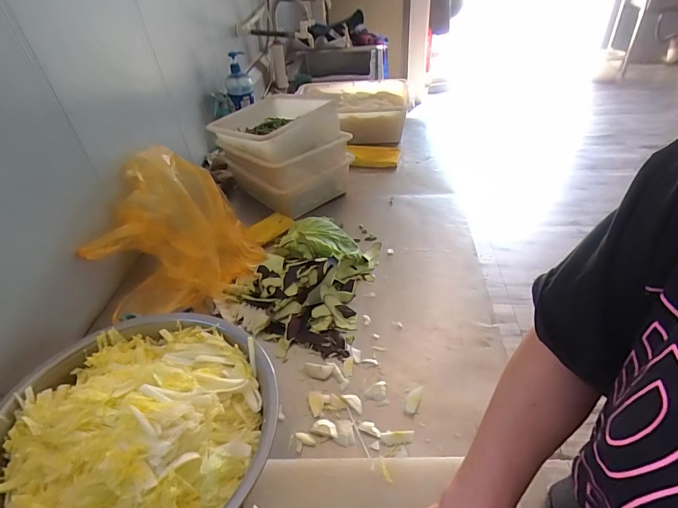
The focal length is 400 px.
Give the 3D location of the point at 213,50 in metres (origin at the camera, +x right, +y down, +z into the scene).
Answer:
(-0.376, -0.608, 1.187)

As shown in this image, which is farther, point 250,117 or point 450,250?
point 250,117

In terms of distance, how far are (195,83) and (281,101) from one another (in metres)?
0.346

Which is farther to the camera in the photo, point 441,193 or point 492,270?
point 492,270

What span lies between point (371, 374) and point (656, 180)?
0.491m

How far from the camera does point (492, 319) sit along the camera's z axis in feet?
2.417

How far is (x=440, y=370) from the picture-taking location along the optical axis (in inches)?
25.92

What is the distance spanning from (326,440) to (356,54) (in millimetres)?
1903

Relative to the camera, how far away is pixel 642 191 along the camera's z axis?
0.275 metres

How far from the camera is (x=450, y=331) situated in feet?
2.340

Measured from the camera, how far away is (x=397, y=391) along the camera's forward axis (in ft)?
2.070

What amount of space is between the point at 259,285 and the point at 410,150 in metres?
0.712

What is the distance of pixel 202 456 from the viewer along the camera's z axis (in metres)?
0.476

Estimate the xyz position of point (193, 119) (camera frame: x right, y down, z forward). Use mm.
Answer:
(-431, -400, 1176)

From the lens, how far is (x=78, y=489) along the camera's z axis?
447 mm

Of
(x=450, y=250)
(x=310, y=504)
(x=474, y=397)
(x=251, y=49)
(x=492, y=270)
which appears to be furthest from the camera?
(x=492, y=270)

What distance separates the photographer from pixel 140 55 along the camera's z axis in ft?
3.130

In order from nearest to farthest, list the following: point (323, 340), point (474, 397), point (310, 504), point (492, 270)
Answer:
point (310, 504) < point (474, 397) < point (323, 340) < point (492, 270)

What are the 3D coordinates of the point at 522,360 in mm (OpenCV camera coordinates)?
(174, 101, 376)

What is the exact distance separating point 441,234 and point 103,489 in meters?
0.769

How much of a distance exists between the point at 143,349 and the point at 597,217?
237.3 cm

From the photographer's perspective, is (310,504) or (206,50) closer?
(310,504)

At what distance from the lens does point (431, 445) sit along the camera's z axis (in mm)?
563
